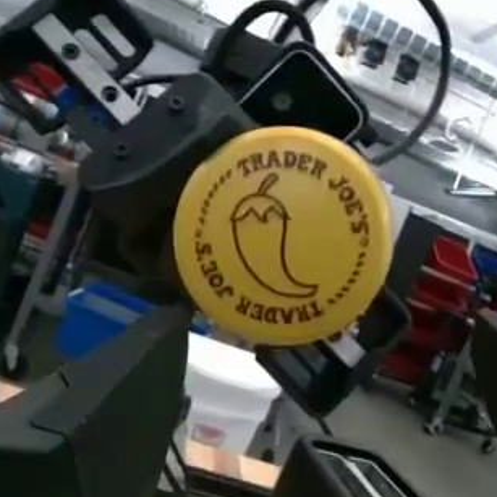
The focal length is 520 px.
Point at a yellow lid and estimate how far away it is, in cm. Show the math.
Pixel: (284, 238)
Edges: (282, 127), (282, 345)
Span in pixels = 345 − 127 = 218 px
Actual span ≈ 4.8 cm
Depth = focal length × actual span / span in pixels = 520 × 4.8 / 218 = 11.4 cm
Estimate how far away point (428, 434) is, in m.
3.849
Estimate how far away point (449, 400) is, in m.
4.126
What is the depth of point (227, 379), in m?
1.655
